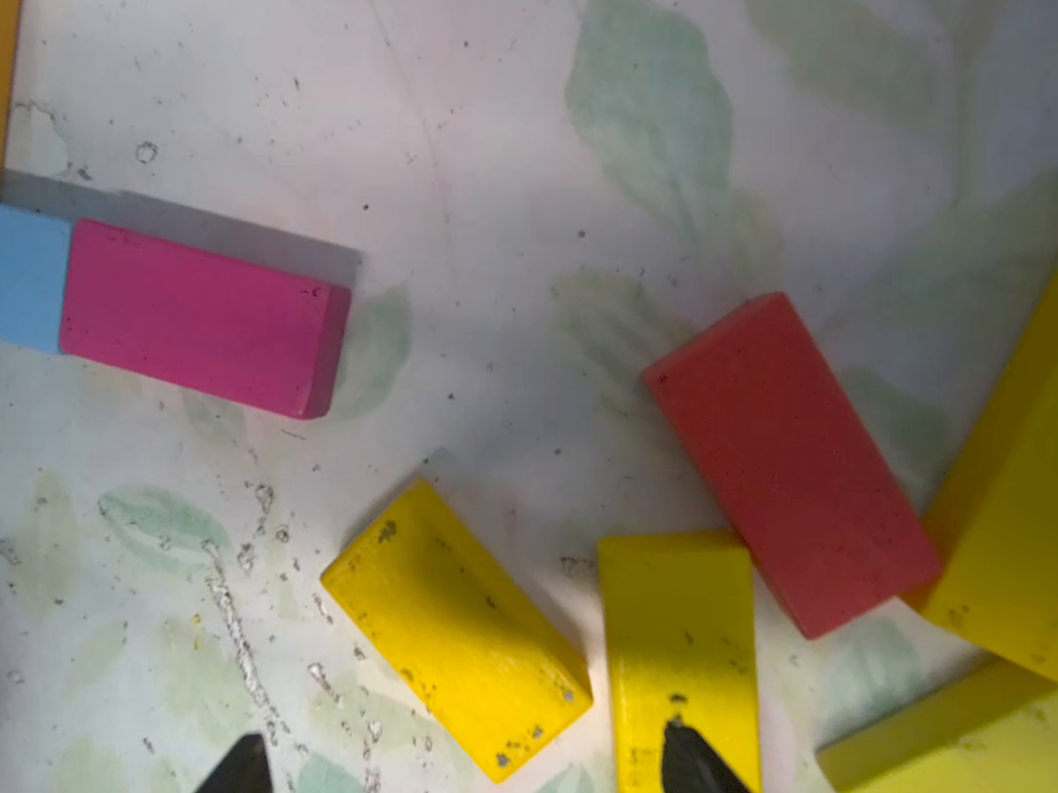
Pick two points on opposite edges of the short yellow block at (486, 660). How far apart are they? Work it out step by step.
Physical size ≈ 6.0 cm
Edge pixels: (367, 528), (556, 738)
Size in pixels = √((556 − 367)² + (738 − 528)²) = 283 px
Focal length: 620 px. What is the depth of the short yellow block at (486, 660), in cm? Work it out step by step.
Distance from the camera = focal length × physical size / size in pixels = 620 × 6.0 / 283 = 13.1 cm
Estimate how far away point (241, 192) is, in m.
0.15
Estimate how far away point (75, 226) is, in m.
0.14
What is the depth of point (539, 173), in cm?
13.7
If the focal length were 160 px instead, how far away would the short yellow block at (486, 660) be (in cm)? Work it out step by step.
Distance from the camera = focal length × physical size / size in pixels = 160 × 6.0 / 283 = 3.4 cm
